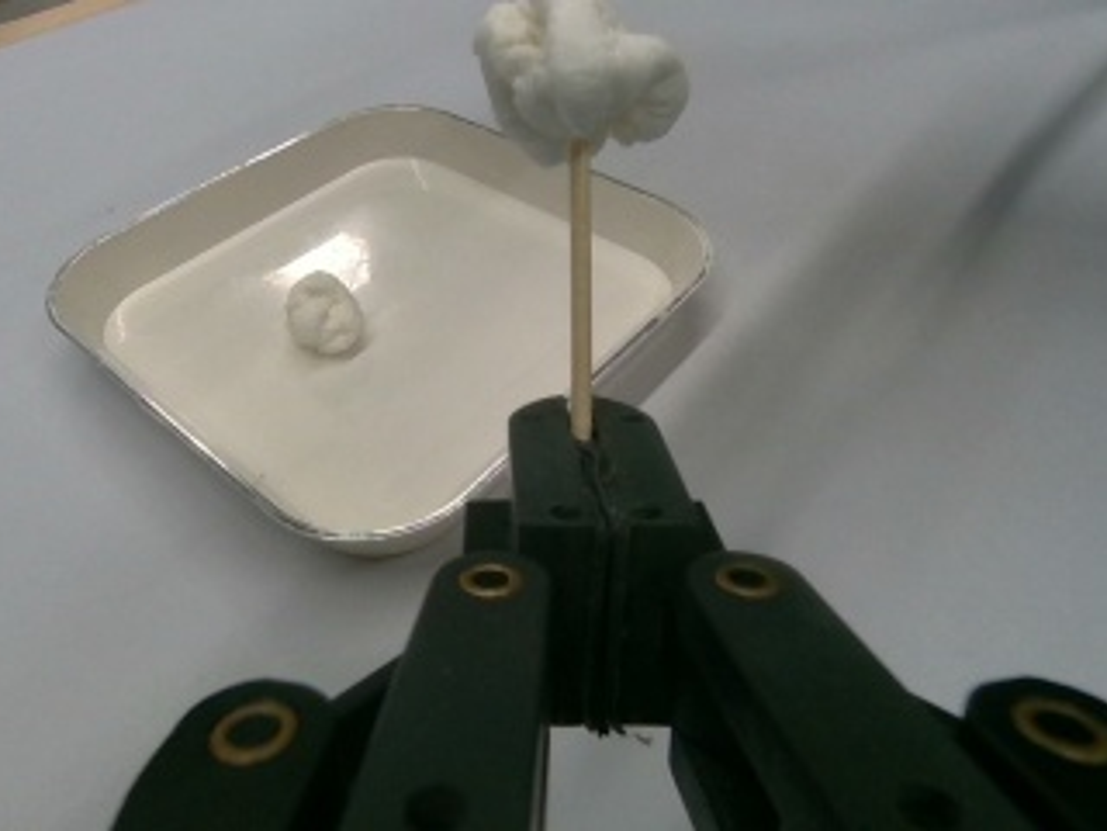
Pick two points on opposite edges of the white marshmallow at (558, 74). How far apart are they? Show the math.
True size: about 3.2 cm
Edges: (489, 91), (670, 48)
Size in the image = sqrt((670 - 489)^2 + (91 - 48)^2) = 186 px
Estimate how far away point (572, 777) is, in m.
0.14
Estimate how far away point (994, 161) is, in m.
0.28
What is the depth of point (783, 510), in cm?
17.8
